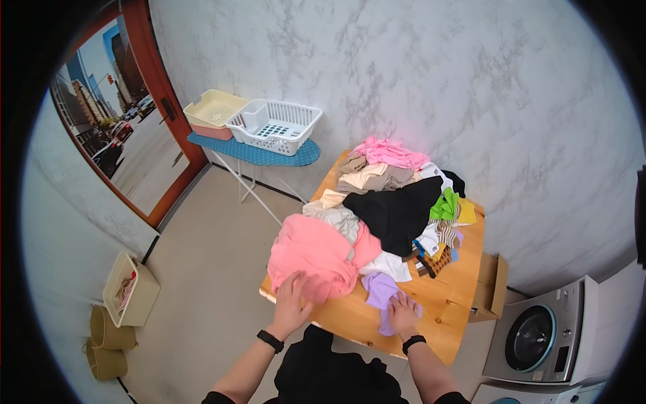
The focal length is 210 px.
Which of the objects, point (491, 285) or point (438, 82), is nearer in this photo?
point (438, 82)

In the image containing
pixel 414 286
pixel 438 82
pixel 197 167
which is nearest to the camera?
pixel 438 82

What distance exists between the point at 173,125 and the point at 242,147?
1.046 metres

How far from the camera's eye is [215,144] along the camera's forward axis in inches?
36.31

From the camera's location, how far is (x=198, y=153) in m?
1.734

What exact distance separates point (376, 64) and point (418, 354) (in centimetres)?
88.7

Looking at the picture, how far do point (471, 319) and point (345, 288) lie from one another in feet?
2.848

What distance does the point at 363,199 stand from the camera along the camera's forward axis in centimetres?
61.5

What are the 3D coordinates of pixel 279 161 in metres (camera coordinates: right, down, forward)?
(-0.250, -0.243, 0.863)

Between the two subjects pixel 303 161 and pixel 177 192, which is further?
pixel 177 192

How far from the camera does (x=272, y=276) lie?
0.645 m

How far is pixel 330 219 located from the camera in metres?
0.617

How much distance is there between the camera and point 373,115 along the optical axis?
2.467ft

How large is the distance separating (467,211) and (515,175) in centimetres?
28.3

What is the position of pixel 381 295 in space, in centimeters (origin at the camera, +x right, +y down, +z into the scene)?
(14.0, 25.0, 61.2)

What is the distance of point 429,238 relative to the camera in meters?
0.675

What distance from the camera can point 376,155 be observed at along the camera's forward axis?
73.7cm

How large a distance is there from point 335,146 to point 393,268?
641 mm

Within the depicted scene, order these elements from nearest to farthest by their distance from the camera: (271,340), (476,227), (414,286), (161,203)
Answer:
(271,340) < (414,286) < (476,227) < (161,203)

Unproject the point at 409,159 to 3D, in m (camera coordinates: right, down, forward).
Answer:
(0.278, -0.222, 0.741)

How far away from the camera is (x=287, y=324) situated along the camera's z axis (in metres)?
0.409

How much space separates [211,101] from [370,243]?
119.9 centimetres

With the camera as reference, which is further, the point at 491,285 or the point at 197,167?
the point at 197,167
